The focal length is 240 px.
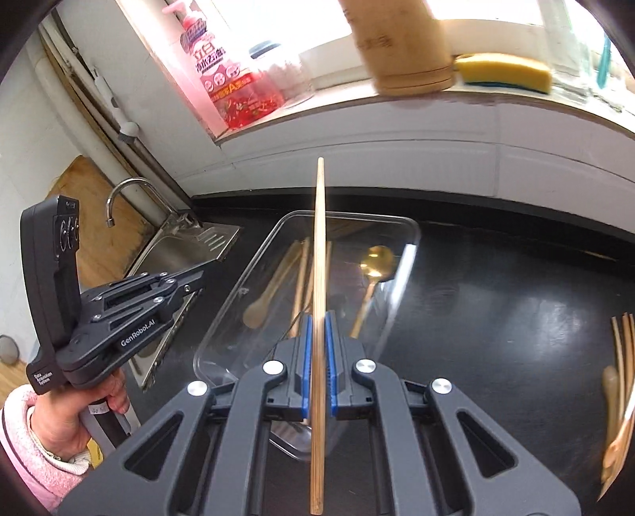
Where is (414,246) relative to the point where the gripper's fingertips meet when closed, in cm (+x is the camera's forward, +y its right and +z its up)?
(10.9, 9.7, 5.0)

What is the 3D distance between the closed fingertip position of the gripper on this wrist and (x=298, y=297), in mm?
183

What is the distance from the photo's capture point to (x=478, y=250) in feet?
0.811

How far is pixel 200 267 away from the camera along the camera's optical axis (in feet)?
0.558

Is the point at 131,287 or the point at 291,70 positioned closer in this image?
the point at 131,287

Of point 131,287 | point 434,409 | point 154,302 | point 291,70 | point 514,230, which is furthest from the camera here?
point 291,70

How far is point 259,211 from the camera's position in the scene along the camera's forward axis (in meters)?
0.499

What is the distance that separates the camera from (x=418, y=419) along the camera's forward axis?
0.207 feet

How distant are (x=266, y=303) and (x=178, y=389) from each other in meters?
0.216

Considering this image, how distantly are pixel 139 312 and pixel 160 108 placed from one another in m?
0.500

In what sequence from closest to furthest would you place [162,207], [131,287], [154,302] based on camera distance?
[154,302]
[131,287]
[162,207]

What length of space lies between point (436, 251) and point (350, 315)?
5.10 inches

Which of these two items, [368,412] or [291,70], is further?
[291,70]

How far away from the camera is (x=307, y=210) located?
13.85 inches

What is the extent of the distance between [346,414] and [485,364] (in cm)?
19.2

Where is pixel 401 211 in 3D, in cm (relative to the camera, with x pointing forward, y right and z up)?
(31.7, 11.4, 6.6)

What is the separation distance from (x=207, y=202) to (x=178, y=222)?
0.111m

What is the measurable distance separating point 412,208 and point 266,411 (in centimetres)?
30.0

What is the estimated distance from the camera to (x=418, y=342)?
0.222 m

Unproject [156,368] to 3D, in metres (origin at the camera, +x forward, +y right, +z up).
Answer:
(0.350, -0.305, -0.203)

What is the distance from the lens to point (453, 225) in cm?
28.3

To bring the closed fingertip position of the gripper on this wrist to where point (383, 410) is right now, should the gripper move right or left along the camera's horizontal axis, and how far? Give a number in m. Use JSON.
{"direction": "right", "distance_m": 0.018}

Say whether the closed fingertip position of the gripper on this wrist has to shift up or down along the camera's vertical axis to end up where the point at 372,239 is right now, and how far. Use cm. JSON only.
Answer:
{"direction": "up", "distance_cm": 6.2}

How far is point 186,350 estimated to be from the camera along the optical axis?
0.347 m

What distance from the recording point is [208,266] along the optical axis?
0.569 feet

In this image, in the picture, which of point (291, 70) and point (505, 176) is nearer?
point (505, 176)

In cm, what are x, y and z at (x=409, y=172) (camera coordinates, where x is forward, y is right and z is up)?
(27.7, 11.3, 11.0)
